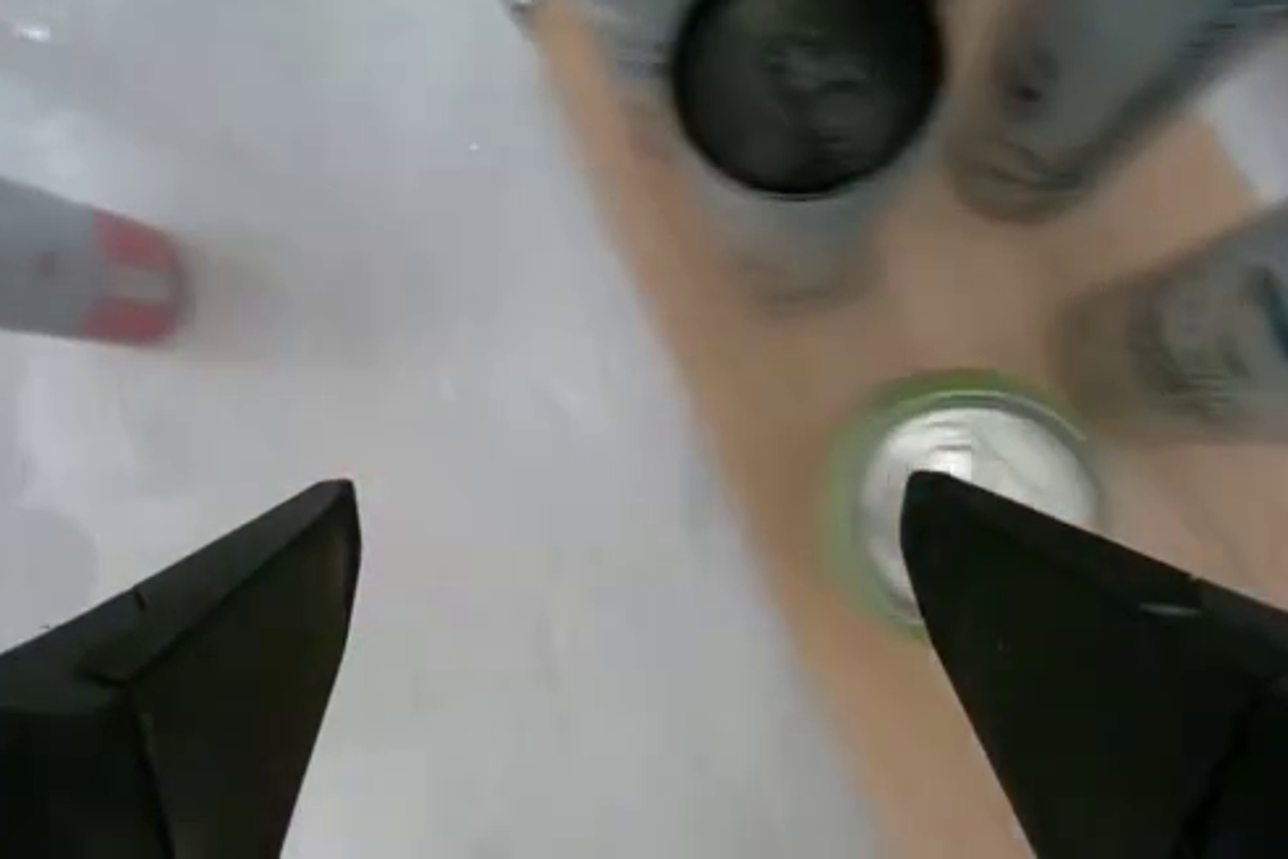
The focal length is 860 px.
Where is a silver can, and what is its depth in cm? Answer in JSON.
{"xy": [810, 56], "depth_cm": 16.9}
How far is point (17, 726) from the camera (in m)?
0.047
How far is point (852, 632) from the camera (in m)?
0.305
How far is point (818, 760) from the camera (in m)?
0.347
